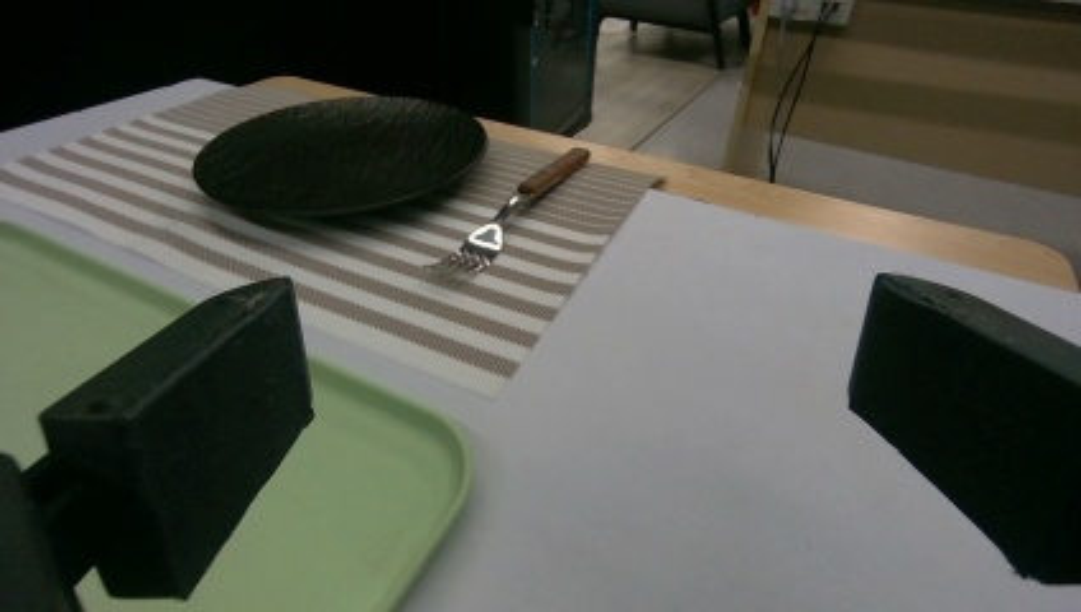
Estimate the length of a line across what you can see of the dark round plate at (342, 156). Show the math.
Actual span ~ 20.3 cm
Edges: (194, 173), (485, 140)
Apparent span = sqrt((485 - 194)**2 + (173 - 140)**2) = 293 px
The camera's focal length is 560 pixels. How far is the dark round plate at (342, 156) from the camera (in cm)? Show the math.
Depth = focal length * actual span / apparent span = 560 * 20.3 / 293 = 38.8 cm
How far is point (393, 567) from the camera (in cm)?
18.8
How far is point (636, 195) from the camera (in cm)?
40.1
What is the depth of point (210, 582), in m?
0.184
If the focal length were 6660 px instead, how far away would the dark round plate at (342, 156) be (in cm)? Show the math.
Depth = focal length * actual span / apparent span = 6660 * 20.3 / 293 = 461.4 cm
